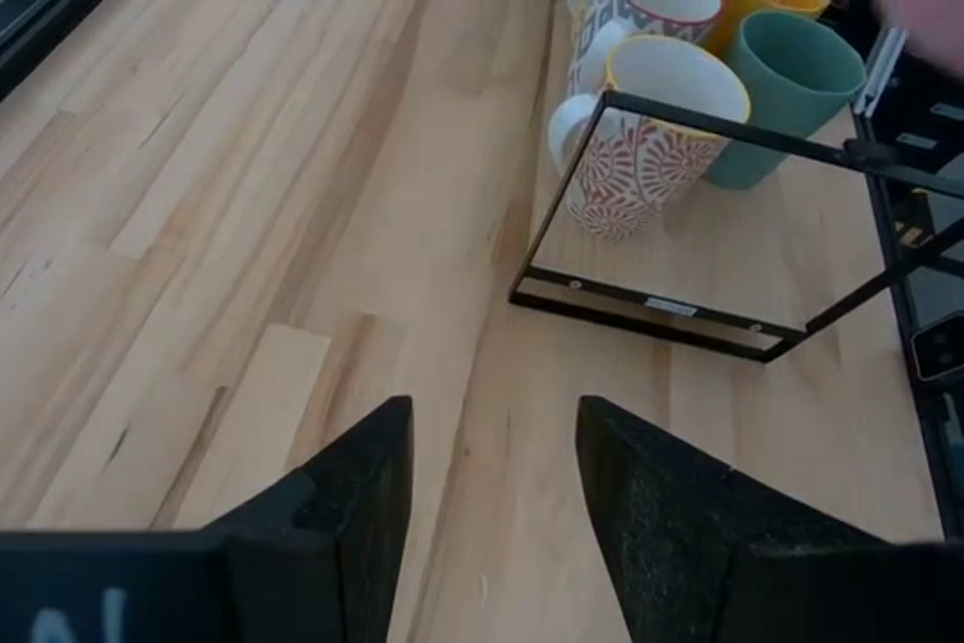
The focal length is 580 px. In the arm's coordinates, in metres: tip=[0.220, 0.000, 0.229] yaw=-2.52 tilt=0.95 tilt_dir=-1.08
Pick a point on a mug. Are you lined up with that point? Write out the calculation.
Mug: pixel (645, 159)
Spot straight below the gripper: (392, 609)
Error right in the image ≈ 0.120 m
Error up in the image ≈ 0.215 m
Image right, in the arm's axes = (cos(yaw), sin(yaw)) = (cos(-2.52), sin(-2.52)) = (-0.813, -0.582)
Image up, in the arm's axes = (-sin(yaw), cos(yaw)) = (0.582, -0.813)
Move = error right × image right + error up × image up = 0.120 × (-0.813, -0.582) + 0.215 × (0.582, -0.813) = (0.028, -0.245) m
Target = tip + move = (0.220, 0.000) + (0.028, -0.245) = (0.248, -0.245) m
Length of the move = √(0.028² + (-0.245)²) = 0.247 m
Lined up (within 0.02 m)? 0.247 ≥ 0.02, so no
